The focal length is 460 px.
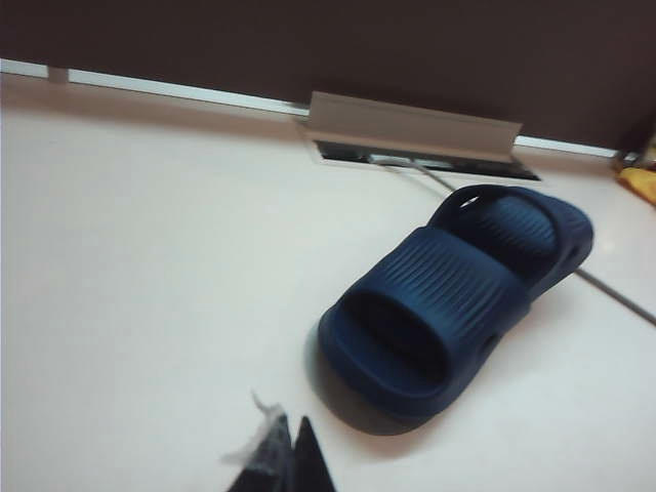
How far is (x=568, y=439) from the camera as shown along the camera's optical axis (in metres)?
0.33

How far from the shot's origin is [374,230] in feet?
1.63

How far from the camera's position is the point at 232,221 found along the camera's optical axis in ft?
1.46

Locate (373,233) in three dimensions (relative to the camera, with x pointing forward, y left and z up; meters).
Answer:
(0.491, -0.039, 0.015)

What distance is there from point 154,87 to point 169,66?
4.4 centimetres

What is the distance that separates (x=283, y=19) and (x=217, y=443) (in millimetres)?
521

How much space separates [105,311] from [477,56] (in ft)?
2.05

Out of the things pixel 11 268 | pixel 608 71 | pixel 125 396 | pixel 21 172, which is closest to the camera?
pixel 125 396

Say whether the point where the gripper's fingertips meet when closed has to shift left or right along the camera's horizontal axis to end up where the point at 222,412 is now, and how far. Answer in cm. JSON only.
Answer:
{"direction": "left", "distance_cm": 6.0}

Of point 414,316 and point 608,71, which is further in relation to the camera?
point 608,71

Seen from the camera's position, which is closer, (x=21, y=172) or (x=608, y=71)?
(x=21, y=172)

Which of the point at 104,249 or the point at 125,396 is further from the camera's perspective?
the point at 104,249

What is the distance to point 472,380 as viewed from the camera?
1.108 ft

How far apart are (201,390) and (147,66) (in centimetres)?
46.6

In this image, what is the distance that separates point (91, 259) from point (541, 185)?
2.092 feet

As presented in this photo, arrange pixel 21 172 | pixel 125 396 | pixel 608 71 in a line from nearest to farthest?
pixel 125 396, pixel 21 172, pixel 608 71

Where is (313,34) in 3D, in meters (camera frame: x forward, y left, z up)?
(0.619, 0.031, 0.282)

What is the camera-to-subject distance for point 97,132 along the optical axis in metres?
0.51

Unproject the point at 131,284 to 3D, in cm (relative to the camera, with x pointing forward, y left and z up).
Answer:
(34.8, 15.3, -2.8)

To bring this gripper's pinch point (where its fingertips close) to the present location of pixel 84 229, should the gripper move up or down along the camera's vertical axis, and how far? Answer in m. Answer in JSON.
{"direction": "up", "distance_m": 0.053}

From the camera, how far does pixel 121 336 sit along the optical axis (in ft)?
1.01

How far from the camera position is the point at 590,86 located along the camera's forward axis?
0.80 metres

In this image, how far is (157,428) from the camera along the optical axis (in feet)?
0.87

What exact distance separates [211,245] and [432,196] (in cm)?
30.9

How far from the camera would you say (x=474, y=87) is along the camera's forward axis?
29.01 inches

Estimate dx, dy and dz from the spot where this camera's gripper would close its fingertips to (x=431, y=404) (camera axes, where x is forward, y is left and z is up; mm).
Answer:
(194, -68, -60)

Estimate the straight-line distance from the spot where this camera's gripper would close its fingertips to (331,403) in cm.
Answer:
22.2
